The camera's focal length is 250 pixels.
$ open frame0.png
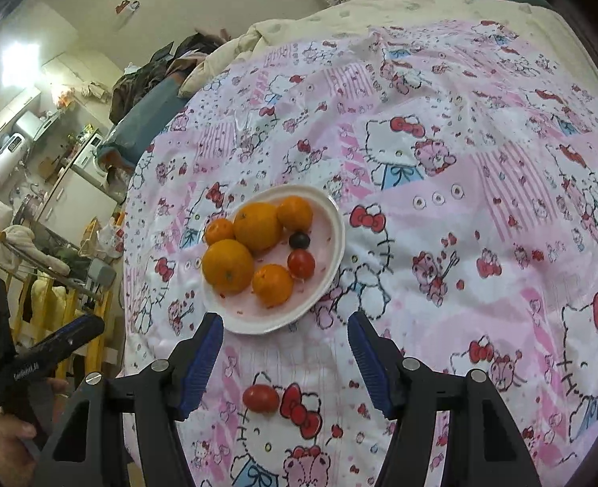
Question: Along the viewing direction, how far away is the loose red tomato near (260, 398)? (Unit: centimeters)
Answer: ~20.1 cm

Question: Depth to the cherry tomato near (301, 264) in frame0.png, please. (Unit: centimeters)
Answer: ~25.4 cm

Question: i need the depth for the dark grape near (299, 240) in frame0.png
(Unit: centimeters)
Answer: ~28.6 cm

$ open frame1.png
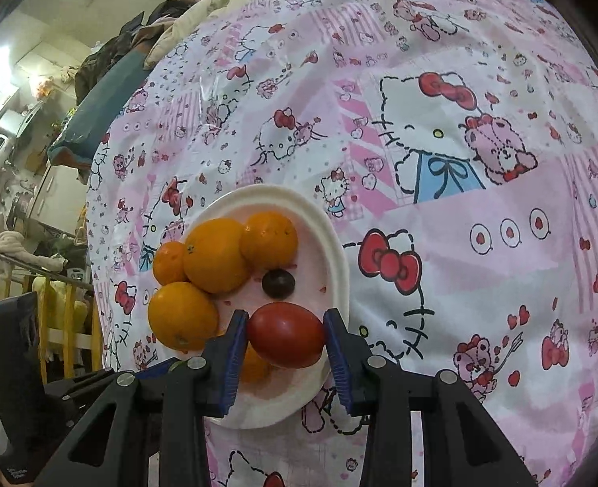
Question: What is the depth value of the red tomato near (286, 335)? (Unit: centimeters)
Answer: ~10.4 cm

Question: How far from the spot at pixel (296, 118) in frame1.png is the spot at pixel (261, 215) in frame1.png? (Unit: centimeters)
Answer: ~11.7 cm

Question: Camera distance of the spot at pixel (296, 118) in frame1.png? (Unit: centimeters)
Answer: ~22.2 cm

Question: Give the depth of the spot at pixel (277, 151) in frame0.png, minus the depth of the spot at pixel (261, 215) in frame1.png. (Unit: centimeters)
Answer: 20.4 cm

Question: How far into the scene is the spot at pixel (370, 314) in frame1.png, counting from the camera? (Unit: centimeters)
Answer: ~14.1 cm

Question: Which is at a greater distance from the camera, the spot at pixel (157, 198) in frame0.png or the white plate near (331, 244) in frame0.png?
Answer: the spot at pixel (157, 198) in frame0.png

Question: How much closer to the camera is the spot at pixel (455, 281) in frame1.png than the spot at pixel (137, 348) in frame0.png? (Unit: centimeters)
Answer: 18.3 cm

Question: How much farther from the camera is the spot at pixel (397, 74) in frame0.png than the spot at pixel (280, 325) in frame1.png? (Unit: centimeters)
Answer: 20.3 cm

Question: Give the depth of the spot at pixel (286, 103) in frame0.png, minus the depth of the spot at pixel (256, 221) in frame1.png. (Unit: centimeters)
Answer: 25.8 cm

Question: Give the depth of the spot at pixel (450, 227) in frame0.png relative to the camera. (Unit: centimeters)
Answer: ~20.6 cm

